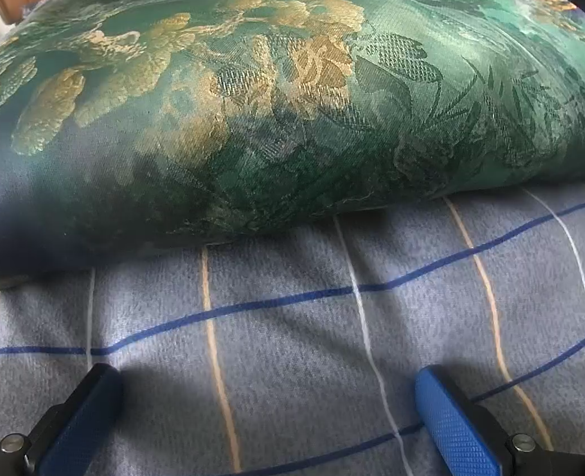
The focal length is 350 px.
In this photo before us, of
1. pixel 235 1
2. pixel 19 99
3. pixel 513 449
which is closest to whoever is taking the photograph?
pixel 513 449

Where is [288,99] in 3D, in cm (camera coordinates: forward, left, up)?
(9.1, 0.1, 3.8)

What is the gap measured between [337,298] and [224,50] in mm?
89

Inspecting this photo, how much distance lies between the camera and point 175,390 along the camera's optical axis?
0.098 metres

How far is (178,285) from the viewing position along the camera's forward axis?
4.68 inches

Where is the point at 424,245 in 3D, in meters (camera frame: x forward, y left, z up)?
(0.132, -0.053, -0.002)

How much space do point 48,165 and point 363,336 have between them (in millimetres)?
115

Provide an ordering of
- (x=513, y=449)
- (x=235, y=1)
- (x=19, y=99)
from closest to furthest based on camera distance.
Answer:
(x=513, y=449) → (x=19, y=99) → (x=235, y=1)

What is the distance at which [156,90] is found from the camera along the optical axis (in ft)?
0.288

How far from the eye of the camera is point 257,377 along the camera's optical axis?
10.2 centimetres

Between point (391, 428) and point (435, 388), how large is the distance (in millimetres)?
19

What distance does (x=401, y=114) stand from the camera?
0.095 meters

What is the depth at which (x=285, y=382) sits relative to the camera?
4.02 inches

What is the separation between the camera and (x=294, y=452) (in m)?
0.090

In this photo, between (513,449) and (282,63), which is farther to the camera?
(282,63)

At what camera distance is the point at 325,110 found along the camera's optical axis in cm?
9.2

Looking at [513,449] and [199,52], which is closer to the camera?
[513,449]

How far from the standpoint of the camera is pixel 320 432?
9.4 centimetres

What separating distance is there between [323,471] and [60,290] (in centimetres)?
11.7

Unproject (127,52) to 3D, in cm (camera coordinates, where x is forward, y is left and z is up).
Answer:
(9.4, 5.2, 6.3)

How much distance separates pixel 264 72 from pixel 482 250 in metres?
0.106

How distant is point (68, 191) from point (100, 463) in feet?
0.283
